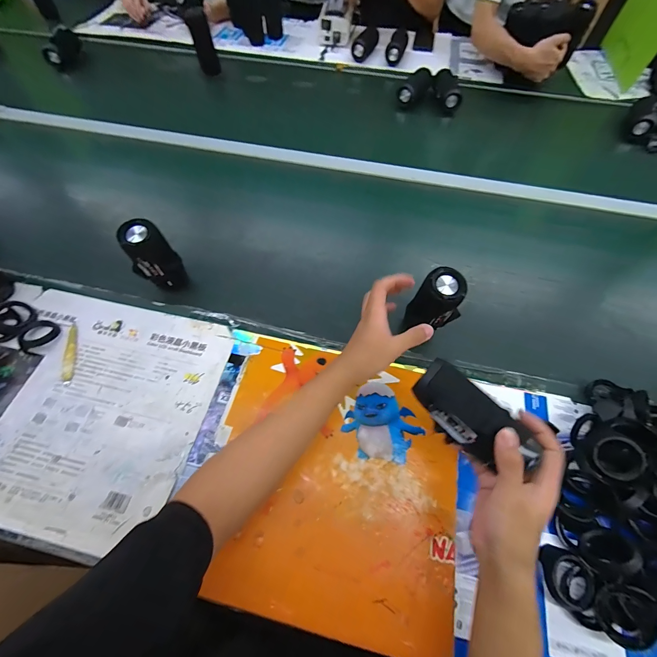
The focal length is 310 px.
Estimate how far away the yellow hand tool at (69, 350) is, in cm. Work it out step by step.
Opposite edges: (75, 323), (65, 384)
Physical span across the view: about 10.9 cm
Span in the image = sqrt((75 - 65)^2 + (384 - 323)^2) = 62 px
Distance from the camera = focal length * physical span / span in the image = 310 * 10.9 / 62 = 54.5 cm
